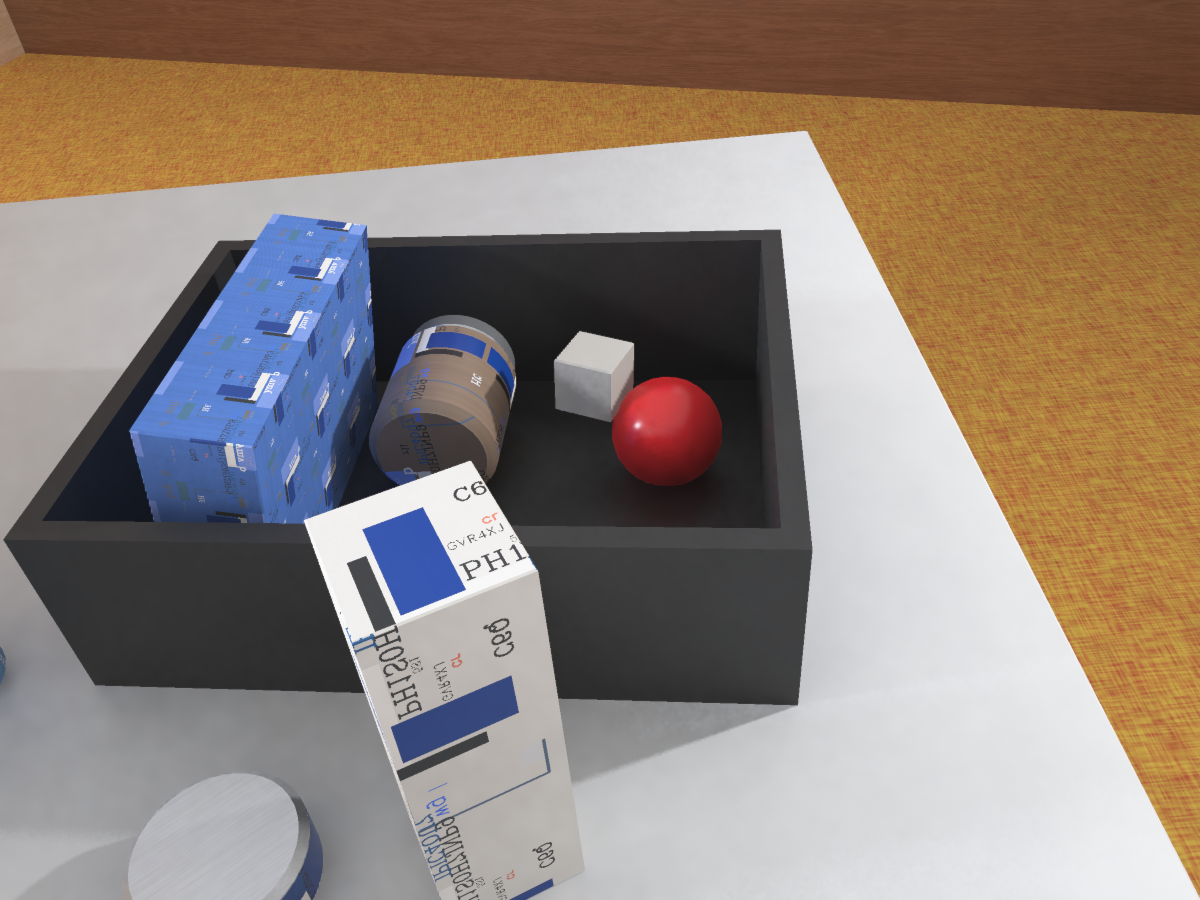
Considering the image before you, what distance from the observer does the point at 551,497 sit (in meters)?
0.688

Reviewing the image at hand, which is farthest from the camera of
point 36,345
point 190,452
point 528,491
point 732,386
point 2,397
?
point 36,345

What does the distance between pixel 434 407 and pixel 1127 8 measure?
9.953 ft

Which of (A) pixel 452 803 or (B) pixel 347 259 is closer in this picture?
(A) pixel 452 803

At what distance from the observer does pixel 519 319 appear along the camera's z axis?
752 millimetres

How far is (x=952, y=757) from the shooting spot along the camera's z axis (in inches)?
20.66

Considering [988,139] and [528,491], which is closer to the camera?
[528,491]

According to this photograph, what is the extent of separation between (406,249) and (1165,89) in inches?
120.14

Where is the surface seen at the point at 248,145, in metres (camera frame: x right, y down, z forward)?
(-1.135, -0.983, 3.342)

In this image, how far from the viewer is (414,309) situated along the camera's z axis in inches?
29.69

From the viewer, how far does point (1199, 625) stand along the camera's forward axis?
1648 mm

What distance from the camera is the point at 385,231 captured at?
99.2 cm

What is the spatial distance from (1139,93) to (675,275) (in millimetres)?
2944

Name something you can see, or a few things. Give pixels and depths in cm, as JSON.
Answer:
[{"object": "jar", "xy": [445, 401], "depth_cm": 64.1}, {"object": "block", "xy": [593, 376], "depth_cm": 64.3}]

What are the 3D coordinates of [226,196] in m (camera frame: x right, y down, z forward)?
(-0.387, -0.263, 1.073)

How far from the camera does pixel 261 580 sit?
0.524 metres

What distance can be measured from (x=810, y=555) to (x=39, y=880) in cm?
40.7

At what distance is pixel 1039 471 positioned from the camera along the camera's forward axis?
1941 millimetres
